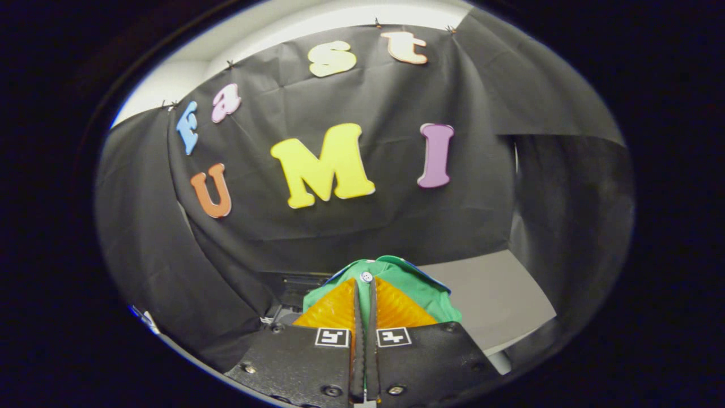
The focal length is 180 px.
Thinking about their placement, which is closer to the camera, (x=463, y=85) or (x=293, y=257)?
(x=463, y=85)

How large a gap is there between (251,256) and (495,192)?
1.256m

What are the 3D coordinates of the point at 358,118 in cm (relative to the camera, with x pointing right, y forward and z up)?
(-3.1, 57.4, 35.1)

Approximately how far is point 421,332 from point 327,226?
712 mm

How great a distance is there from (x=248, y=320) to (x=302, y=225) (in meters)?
1.079

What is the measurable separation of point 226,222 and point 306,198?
1.719ft

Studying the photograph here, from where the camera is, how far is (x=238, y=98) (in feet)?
1.688

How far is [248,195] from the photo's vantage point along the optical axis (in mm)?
691

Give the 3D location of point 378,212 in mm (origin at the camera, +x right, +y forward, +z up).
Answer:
(41, 720, -29)

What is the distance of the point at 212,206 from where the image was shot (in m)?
0.704

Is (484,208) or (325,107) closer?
(325,107)

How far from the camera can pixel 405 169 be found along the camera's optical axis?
65.2cm

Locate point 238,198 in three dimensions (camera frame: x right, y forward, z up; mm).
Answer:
(-603, 696, 38)

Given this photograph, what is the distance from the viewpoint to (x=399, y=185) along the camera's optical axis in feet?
2.220

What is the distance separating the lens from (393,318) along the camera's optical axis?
8.1 centimetres

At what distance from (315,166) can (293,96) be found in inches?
13.75

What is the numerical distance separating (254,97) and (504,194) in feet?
3.855

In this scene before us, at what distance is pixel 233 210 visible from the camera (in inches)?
28.29

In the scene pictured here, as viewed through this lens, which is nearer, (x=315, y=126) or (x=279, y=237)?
(x=315, y=126)

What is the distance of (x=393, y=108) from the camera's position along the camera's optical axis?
1.834 ft

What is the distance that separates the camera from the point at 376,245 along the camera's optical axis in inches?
30.66
